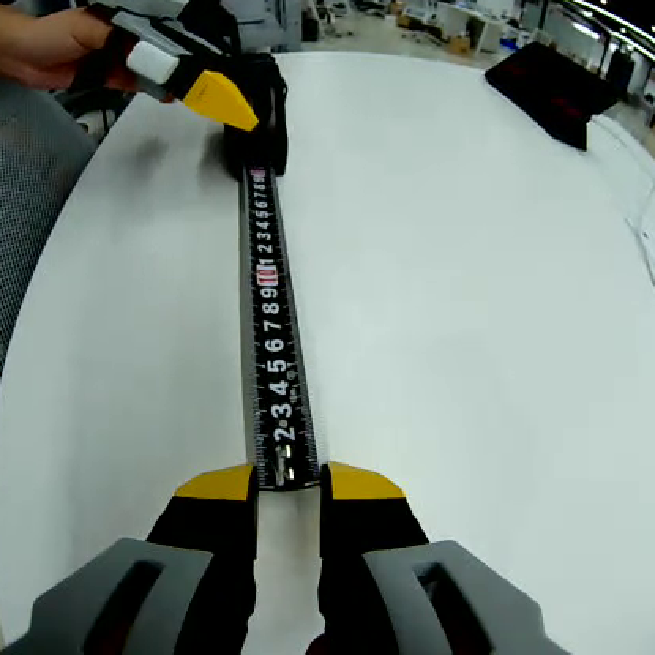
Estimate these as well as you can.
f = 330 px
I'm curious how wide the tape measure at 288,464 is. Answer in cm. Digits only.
2.5
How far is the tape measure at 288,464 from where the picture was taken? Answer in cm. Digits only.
11.2
